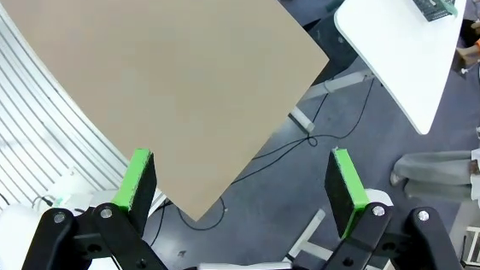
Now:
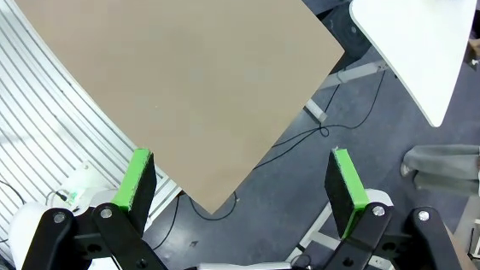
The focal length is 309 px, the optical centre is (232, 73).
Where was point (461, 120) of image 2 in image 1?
[451, 128]
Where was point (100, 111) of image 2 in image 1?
[86, 118]
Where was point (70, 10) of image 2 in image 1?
[57, 17]
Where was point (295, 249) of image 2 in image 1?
[285, 259]
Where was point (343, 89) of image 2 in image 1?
[331, 99]
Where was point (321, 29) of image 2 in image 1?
[307, 39]
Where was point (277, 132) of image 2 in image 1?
[261, 139]
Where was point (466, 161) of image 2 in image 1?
[458, 166]
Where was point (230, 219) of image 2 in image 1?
[218, 229]
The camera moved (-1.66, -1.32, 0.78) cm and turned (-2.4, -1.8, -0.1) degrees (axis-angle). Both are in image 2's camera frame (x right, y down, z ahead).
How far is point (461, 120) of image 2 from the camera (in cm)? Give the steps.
Match in image 1: (451, 128)
Lens distortion: too large to triangulate
Depth: about 240.6 cm
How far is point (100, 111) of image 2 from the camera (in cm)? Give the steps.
Match in image 1: (86, 118)
Lens distortion: too large to triangulate
Depth: about 77.1 cm
